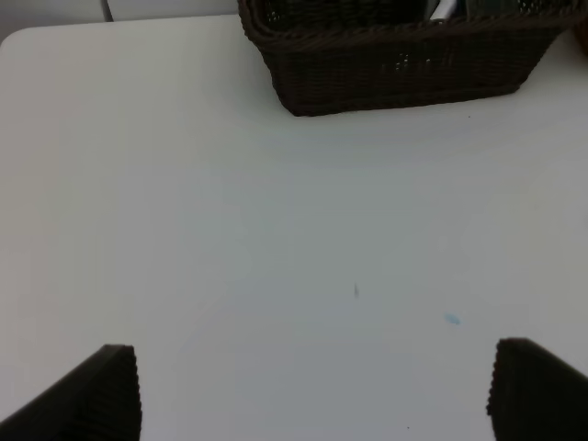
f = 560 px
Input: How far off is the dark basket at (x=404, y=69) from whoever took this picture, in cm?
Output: 49.5 cm
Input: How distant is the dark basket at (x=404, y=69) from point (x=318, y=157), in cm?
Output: 10.8 cm
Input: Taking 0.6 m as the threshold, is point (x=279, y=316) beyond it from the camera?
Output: no
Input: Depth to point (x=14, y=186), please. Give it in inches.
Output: 19.1 in
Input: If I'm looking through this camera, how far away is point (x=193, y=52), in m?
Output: 0.597 m
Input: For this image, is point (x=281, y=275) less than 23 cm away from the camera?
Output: no
